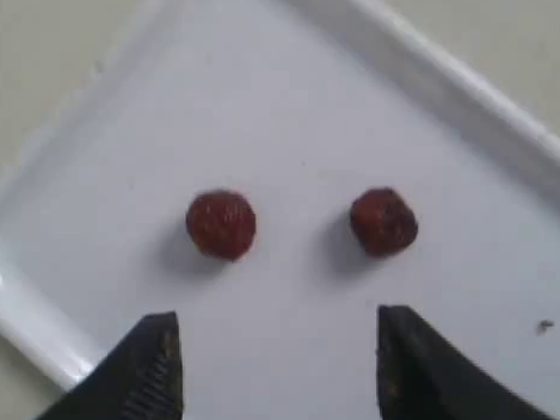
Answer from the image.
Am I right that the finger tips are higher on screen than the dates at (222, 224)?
No

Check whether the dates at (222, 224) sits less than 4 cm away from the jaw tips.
No

